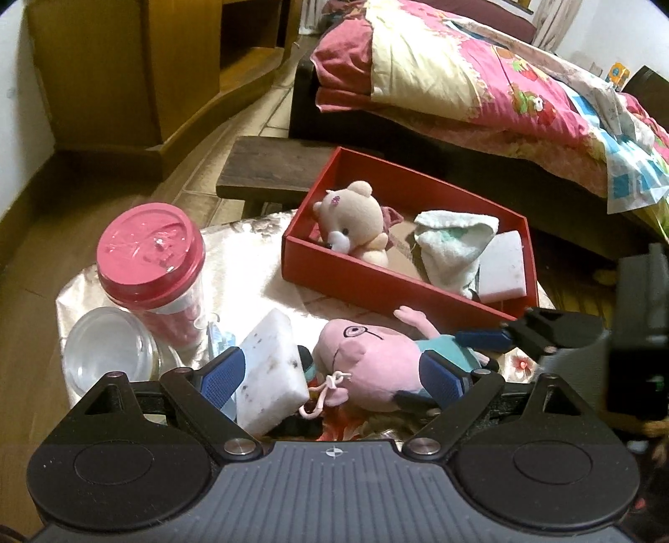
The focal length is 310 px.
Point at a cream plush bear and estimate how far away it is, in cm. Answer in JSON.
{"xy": [349, 217], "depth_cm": 30.4}
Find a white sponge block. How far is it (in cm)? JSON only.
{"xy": [502, 270], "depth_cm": 33.9}
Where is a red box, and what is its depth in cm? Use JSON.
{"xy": [345, 277], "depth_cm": 30.7}
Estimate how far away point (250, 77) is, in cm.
93.6
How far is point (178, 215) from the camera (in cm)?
19.3
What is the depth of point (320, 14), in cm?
180.5
